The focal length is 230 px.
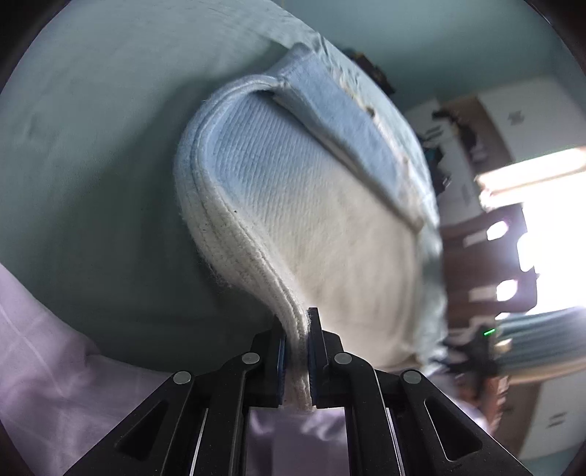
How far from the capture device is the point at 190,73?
21.3cm

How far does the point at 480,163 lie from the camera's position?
1301 millimetres

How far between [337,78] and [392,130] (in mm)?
325

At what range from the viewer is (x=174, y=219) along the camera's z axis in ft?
0.622

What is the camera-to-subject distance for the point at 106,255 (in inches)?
5.69

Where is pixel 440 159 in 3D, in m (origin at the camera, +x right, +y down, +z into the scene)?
(1.075, -0.712, 1.347)

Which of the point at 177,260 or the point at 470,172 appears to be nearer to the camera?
the point at 177,260

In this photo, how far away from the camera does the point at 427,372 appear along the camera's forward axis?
0.362 m

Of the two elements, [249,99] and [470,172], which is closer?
[249,99]

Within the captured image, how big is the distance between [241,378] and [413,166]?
96.2 centimetres

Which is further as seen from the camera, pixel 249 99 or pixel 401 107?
pixel 401 107

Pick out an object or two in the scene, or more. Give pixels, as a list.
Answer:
- cream-and-blue knit sweater (315, 227)
- teal bedsheet (92, 154)

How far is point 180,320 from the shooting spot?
172 millimetres

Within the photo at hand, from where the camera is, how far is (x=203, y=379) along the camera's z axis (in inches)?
2.74

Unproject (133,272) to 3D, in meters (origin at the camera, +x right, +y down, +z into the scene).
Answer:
(-0.143, 0.016, 0.160)

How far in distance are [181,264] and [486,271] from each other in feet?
3.290

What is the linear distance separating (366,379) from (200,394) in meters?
0.058

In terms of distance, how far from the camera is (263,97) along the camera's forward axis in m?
0.222
